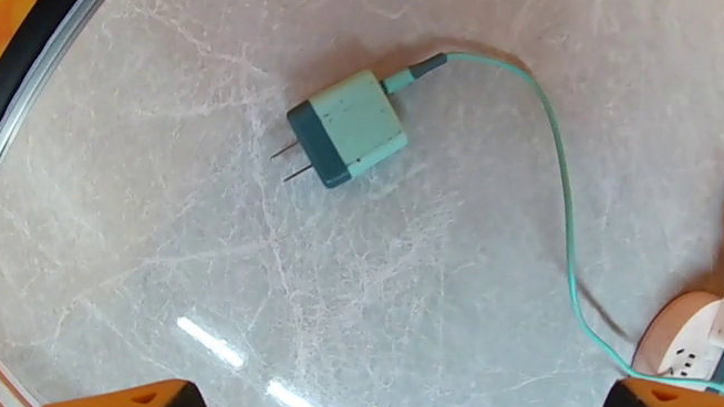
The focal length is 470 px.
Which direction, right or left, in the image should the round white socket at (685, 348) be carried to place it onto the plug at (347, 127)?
Left.
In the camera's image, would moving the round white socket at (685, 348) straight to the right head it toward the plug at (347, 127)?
No.
